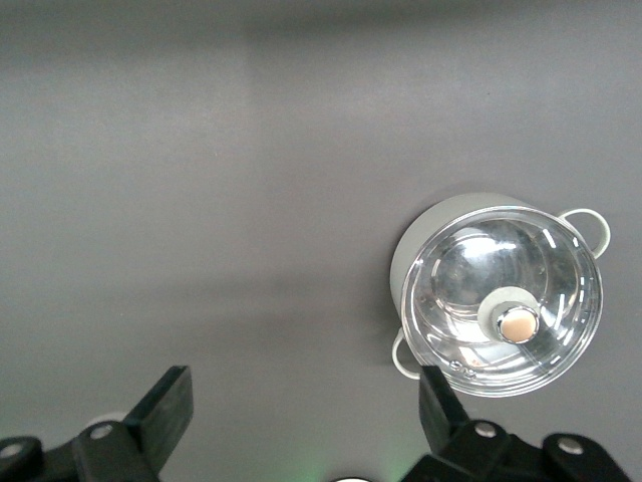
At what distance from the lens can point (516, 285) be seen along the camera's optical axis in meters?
0.550

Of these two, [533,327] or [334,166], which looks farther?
[334,166]

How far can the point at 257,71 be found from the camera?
1.812 feet

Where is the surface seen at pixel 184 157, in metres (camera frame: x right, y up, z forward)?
(-0.211, 0.129, 0.586)

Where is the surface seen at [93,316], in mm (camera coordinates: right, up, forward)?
(-392, -127, 657)

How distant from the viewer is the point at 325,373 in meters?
0.653

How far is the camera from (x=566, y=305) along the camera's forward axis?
20.03 inches

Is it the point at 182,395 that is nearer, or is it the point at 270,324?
the point at 182,395

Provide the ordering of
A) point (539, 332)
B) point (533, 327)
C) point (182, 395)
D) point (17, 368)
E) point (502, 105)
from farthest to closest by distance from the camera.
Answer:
point (17, 368), point (502, 105), point (539, 332), point (533, 327), point (182, 395)

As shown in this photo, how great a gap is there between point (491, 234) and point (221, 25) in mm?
478

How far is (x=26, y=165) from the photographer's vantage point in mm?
606

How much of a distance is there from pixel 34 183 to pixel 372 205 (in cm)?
53.6

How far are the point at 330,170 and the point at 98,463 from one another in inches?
20.32

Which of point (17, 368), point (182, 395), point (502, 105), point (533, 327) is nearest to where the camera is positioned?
point (182, 395)

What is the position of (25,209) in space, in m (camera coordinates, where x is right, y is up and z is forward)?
(-0.483, 0.054, 0.622)

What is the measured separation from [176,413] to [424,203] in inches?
19.75

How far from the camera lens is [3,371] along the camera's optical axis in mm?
693

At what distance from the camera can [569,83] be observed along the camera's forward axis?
52.9 centimetres

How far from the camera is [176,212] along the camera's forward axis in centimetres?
60.7

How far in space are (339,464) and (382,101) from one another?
0.617m

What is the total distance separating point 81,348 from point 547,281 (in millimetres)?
760

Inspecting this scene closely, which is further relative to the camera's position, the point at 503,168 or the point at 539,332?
the point at 503,168

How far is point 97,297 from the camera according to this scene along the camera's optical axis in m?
0.649
